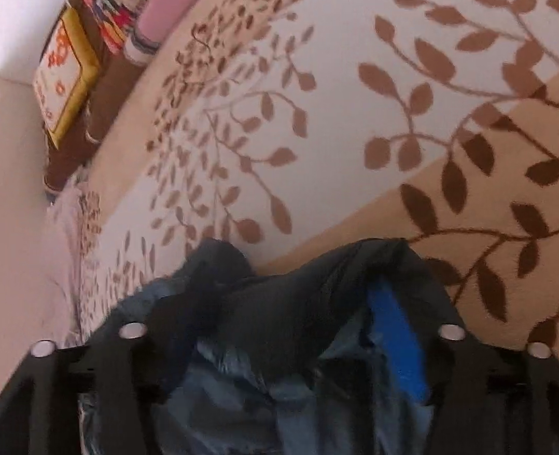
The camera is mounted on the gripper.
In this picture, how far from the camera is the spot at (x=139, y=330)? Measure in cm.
7.6 cm
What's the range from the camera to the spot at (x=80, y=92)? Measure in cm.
76.3 cm
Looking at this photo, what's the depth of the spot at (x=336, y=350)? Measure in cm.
14.0 cm
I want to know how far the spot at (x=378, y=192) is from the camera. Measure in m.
0.193 m
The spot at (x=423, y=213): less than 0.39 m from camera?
yep
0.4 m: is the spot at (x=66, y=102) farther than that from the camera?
yep
